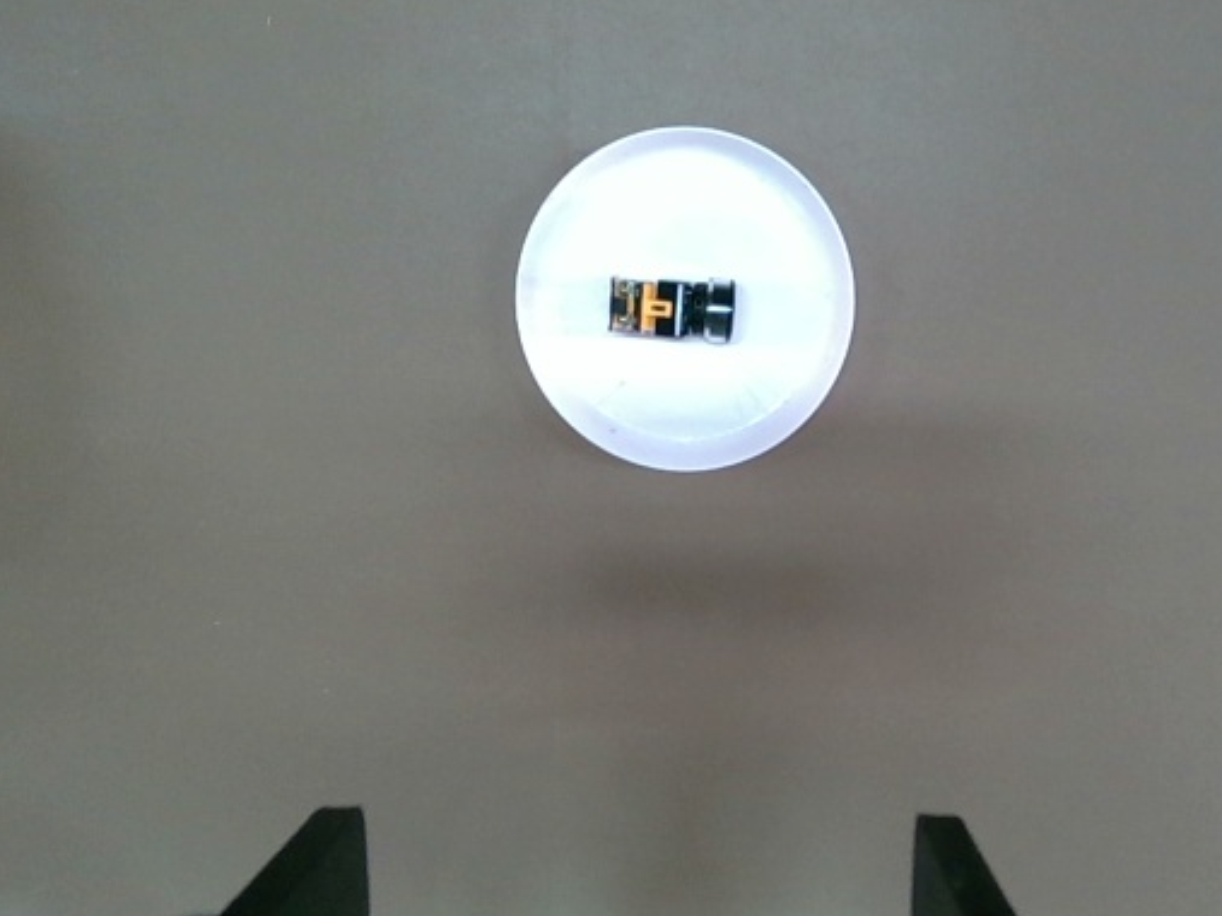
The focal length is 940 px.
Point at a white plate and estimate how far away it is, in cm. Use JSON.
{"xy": [668, 203], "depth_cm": 51.0}
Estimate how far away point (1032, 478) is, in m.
0.554
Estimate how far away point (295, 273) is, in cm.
52.3
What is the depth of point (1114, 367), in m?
0.537
